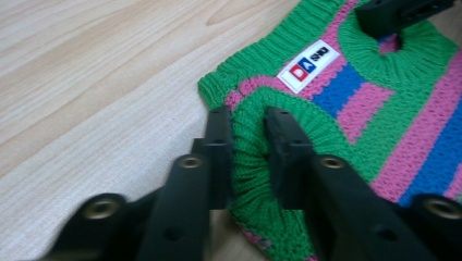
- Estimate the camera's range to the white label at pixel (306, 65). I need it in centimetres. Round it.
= 12
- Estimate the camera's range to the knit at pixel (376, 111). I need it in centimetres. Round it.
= 11
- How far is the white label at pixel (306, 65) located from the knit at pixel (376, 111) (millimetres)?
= 39
